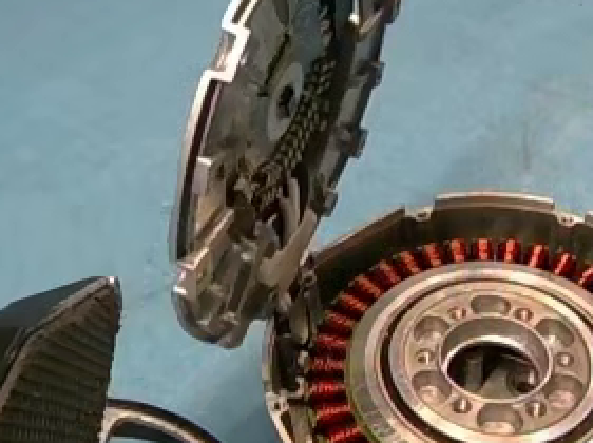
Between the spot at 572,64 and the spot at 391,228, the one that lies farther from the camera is the spot at 572,64.
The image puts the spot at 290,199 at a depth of 0.15 metres.
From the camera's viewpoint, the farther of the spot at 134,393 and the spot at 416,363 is the spot at 134,393.
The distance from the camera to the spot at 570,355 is 0.16 metres.
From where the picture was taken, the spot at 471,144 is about 0.25 metres away.
